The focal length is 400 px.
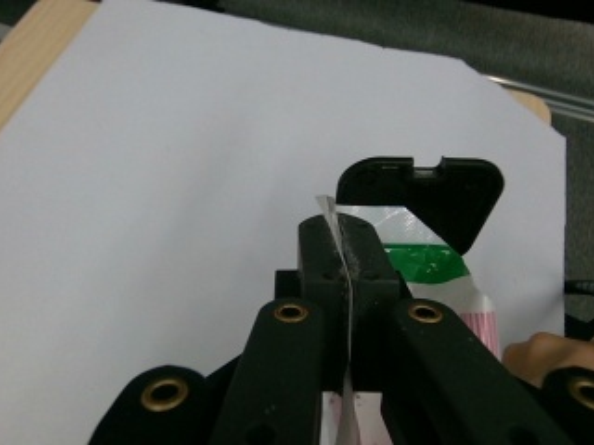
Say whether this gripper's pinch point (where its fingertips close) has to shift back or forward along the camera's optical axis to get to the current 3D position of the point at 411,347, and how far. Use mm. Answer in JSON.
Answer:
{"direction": "back", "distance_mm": 49}

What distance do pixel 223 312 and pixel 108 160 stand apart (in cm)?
17.9

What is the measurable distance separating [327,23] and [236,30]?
1082mm

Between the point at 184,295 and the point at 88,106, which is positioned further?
the point at 88,106

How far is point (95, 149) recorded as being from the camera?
36.8cm

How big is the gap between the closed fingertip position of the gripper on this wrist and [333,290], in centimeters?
3.1

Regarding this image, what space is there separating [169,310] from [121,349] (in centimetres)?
4.3

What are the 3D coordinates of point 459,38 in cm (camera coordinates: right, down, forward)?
(54.8, -62.4, 135.2)

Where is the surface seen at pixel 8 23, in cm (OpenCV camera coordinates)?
(-105.9, -73.2, 146.6)

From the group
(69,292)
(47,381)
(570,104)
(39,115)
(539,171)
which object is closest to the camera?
(47,381)

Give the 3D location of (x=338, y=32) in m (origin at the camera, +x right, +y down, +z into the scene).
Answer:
(0.142, -0.648, 1.367)

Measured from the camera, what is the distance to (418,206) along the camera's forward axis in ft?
0.607

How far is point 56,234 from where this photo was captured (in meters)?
0.333

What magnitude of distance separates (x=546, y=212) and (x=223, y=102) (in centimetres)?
30.5

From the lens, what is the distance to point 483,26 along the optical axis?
137.4 cm

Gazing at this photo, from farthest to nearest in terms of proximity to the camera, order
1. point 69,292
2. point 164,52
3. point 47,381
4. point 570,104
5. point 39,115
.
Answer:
point 570,104 > point 164,52 > point 39,115 > point 69,292 > point 47,381

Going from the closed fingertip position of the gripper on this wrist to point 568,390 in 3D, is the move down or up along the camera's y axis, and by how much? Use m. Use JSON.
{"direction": "down", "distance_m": 0.016}

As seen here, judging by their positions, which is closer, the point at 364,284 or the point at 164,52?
the point at 364,284

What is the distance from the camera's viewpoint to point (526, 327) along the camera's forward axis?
0.297 metres

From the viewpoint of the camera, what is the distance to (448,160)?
0.554 ft

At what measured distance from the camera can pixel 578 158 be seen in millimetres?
1129

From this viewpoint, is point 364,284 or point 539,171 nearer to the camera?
point 364,284

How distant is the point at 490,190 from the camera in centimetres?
17.6

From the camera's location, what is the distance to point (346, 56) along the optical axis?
41.3cm

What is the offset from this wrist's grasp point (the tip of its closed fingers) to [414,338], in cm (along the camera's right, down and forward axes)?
(1.0, 1.2, -4.8)

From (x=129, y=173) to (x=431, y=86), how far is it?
29.8 centimetres
